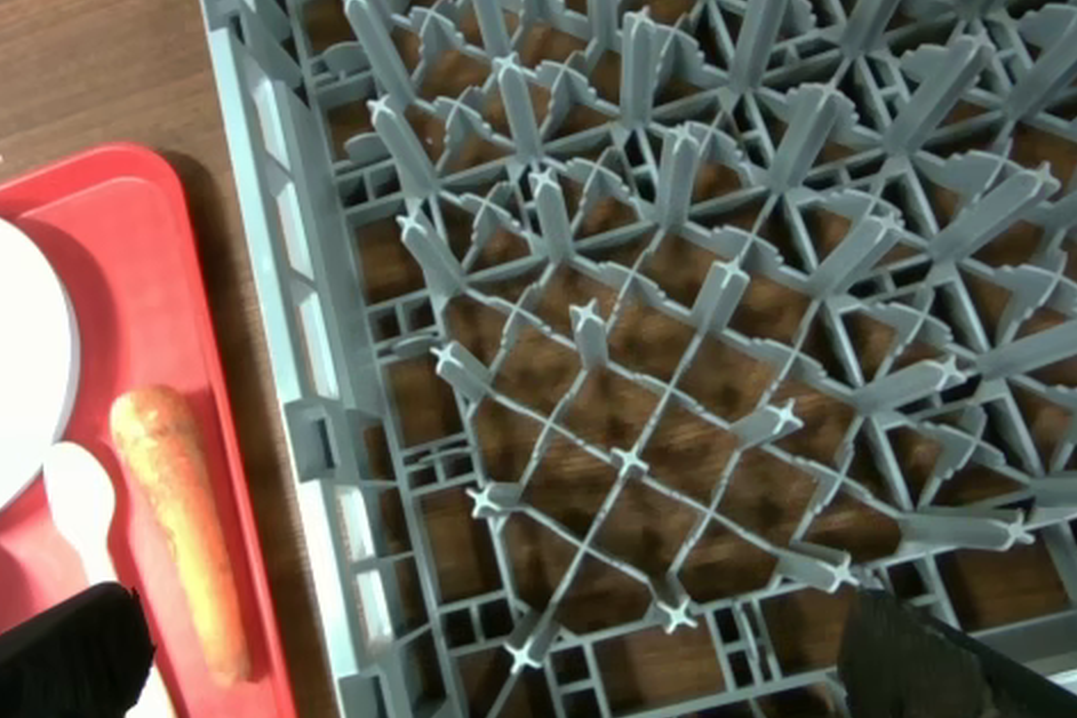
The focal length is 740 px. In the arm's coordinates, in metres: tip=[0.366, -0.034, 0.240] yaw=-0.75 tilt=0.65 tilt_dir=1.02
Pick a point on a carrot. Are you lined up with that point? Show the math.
Carrot: pixel (154, 424)
Where the gripper would land if lowered vertically: (569, 543)
Offset right in the picture ≈ -0.190 m
Offset up in the picture ≈ 0.051 m
Picture right, in the arm's axes = (cos(yaw), sin(yaw)) = (cos(-0.75), sin(-0.75)) = (0.732, -0.682)
Picture up, in the arm's axes = (-sin(yaw), cos(yaw)) = (0.682, 0.732)
Move = offset right × picture right + offset up × picture up = -0.190 × (0.732, -0.682) + 0.051 × (0.682, 0.732) = (-0.104, 0.167) m
New position = tip + move = (0.366, -0.034) + (-0.104, 0.167) = (0.262, 0.133) m
Distance to move = √((-0.104)² + 0.167²) = 0.197 m
Lined up (within 0.02 m)? 0.197 ≥ 0.02, so no
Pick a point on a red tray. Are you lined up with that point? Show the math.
Red tray: pixel (97, 206)
Where the gripper would land if lowered vertically: (569, 543)
Offset right in the picture ≈ -0.260 m
Offset up in the picture ≈ 0.177 m
Picture right, in the arm's axes = (cos(yaw), sin(yaw)) = (cos(-0.75), sin(-0.75)) = (0.732, -0.682)
Picture up, in the arm's axes = (-sin(yaw), cos(yaw)) = (0.682, 0.732)
Move = offset right × picture right + offset up × picture up = -0.260 × (0.732, -0.682) + 0.177 × (0.682, 0.732) = (-0.070, 0.307) m
New position = tip + move = (0.366, -0.034) + (-0.070, 0.307) = (0.296, 0.273) m
Distance to move = √((-0.070)² + 0.307²) = 0.315 m
Lined up (within 0.02 m)? 0.315 ≥ 0.02, so no
